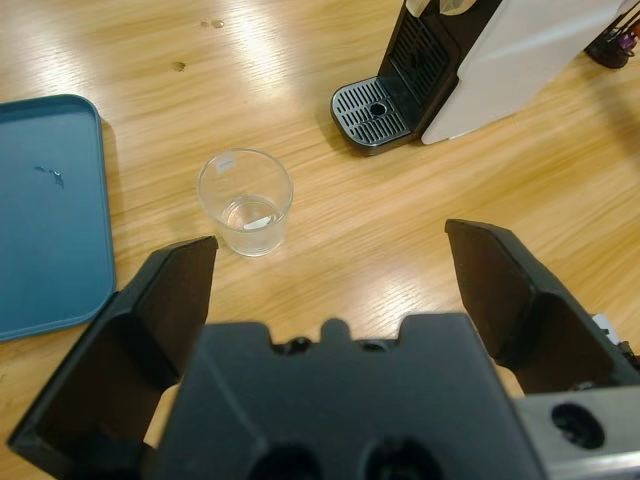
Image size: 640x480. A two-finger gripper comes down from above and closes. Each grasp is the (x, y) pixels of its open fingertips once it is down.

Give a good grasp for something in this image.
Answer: [[189, 203], [299, 188]]

